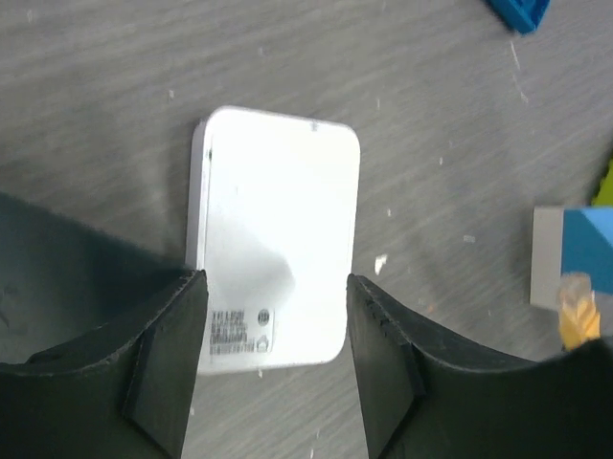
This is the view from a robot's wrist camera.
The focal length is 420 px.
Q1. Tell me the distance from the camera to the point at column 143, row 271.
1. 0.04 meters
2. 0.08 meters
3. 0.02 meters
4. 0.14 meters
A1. 4.

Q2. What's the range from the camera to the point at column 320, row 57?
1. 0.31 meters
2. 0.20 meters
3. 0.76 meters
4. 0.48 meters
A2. 2.

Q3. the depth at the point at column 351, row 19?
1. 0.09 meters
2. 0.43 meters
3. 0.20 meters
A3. 3.

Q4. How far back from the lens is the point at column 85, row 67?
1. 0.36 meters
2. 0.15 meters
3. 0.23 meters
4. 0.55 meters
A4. 2.

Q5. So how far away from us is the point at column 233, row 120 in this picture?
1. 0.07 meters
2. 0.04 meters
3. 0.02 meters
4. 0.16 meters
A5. 4.

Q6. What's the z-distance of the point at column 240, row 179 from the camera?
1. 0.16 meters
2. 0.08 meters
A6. 1.

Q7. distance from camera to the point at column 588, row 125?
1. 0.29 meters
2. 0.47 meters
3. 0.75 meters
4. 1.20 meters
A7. 1.

